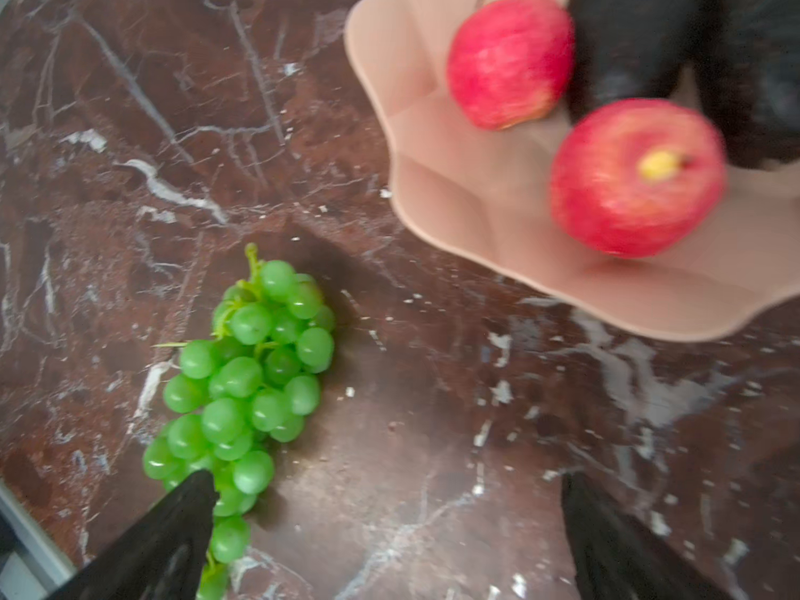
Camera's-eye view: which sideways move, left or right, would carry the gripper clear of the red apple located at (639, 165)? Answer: Left
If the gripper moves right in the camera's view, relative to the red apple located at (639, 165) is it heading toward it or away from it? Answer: Toward it
